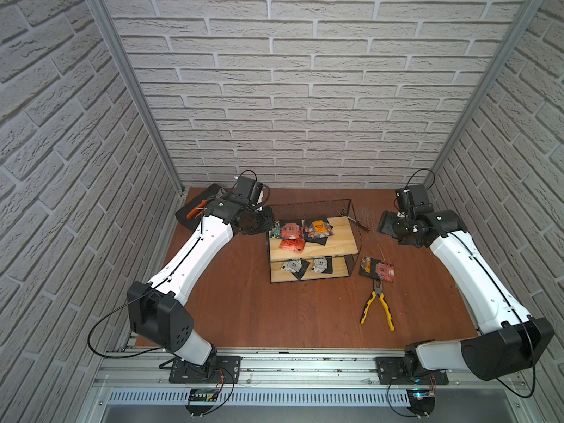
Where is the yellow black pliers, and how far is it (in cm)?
(377, 283), 92.3 cm
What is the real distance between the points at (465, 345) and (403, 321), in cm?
40.8
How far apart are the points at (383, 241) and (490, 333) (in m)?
0.64
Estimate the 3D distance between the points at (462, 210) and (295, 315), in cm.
75.5
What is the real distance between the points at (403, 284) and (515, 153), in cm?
53.9
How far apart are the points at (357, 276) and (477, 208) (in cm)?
49.0
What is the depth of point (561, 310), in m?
0.63
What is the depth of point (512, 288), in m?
0.77
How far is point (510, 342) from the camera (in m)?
0.39
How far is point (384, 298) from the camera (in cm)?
88.9
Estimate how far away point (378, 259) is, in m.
0.99
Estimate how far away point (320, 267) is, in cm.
95.6
